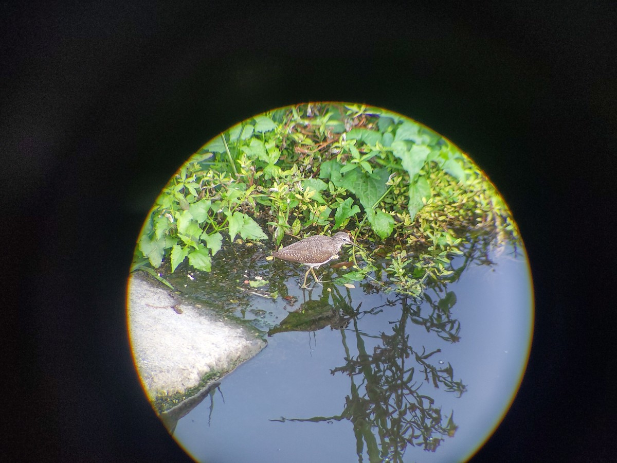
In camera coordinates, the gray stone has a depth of 97.7 centimeters.
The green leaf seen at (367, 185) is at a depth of 108.4 centimeters.
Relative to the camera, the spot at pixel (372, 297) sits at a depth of 112.5 centimeters.
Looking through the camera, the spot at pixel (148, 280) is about 110.4 centimeters away.
